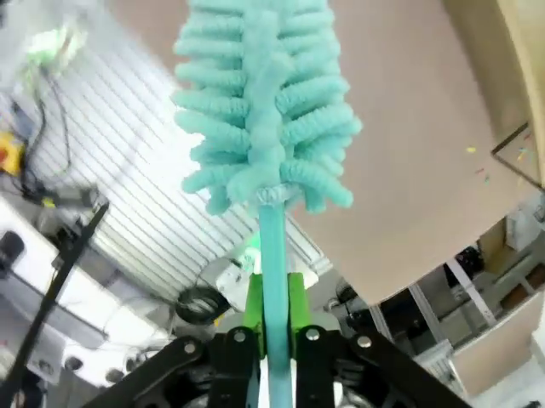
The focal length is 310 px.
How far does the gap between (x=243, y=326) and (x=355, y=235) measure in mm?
530

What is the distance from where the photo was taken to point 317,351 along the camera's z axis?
0.304 feet

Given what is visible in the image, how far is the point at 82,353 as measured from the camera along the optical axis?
79.8 cm

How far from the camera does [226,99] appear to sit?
0.102m

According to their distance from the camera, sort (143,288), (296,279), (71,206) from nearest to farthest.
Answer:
(296,279), (71,206), (143,288)

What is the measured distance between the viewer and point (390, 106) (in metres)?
0.474

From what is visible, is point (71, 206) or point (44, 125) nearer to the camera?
point (44, 125)

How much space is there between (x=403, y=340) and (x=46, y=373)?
1874mm

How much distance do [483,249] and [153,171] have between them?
6.844ft

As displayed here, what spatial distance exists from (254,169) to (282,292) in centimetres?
4.8

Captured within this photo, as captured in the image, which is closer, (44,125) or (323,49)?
(323,49)

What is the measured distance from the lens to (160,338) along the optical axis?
2.498 feet

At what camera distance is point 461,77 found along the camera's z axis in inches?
17.54

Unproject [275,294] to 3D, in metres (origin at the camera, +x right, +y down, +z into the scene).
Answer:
(-0.001, 0.033, 0.114)

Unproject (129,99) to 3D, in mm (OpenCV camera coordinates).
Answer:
(-309, -232, 571)

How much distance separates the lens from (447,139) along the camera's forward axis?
50.7cm

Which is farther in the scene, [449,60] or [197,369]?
[449,60]

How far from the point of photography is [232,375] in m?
0.082

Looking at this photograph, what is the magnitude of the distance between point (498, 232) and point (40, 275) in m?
2.424

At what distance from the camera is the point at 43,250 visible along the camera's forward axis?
1.964 feet

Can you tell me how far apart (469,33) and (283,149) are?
0.532 m

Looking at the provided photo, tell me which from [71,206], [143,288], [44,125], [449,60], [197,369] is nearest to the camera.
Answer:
[197,369]

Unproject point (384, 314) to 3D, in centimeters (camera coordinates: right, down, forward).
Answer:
(65.1, 64.1, 171.9)
